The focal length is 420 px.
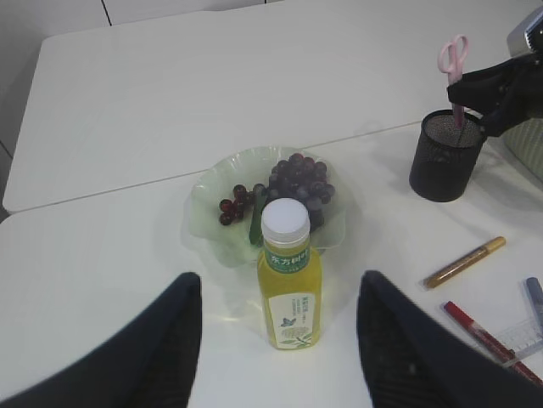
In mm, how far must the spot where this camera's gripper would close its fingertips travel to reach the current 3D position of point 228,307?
412

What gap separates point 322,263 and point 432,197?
0.194m

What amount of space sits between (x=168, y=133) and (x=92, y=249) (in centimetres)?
25.5

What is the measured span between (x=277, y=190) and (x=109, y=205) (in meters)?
0.271

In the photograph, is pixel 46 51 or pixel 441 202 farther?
pixel 46 51

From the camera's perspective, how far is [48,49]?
0.976m

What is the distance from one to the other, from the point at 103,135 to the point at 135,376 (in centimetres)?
75.1

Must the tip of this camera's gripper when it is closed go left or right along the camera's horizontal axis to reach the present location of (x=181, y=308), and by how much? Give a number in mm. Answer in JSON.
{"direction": "left", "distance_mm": 23}

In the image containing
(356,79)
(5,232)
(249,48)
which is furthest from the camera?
(249,48)

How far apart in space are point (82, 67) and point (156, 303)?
3.115ft

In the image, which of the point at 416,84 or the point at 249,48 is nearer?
the point at 416,84

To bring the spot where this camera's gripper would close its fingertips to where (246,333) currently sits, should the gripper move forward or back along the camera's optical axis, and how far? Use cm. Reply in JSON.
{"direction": "forward", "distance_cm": 36.8}

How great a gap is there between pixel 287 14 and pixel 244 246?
686 mm

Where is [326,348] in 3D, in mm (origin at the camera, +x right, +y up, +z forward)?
(61, -177, 471)

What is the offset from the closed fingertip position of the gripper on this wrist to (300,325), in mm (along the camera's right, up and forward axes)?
(27, -104, 305)

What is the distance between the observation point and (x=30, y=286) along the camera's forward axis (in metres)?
0.552

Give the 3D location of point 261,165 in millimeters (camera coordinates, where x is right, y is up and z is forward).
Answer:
(-15, 38, 620)

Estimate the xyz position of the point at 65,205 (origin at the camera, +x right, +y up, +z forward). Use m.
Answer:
(-0.316, -0.022, 0.646)

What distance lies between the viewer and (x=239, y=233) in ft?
1.914

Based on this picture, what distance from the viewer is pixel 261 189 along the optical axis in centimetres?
58.5

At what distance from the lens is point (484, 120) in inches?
18.42

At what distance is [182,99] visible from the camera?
812 millimetres

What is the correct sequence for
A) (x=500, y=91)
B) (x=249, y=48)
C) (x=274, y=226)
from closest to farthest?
1. (x=274, y=226)
2. (x=500, y=91)
3. (x=249, y=48)

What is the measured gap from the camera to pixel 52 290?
0.546 meters

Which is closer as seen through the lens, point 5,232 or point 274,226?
point 274,226

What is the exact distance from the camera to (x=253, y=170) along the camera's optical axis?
618 millimetres

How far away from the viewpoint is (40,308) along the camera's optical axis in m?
0.530
